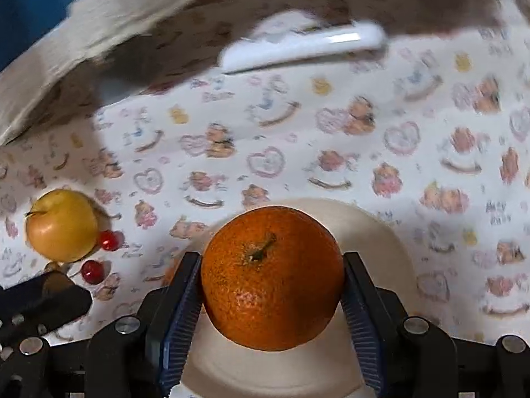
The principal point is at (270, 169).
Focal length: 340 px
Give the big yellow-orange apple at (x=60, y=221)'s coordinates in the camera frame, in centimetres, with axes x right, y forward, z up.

(-23.0, 31.8, -5.5)

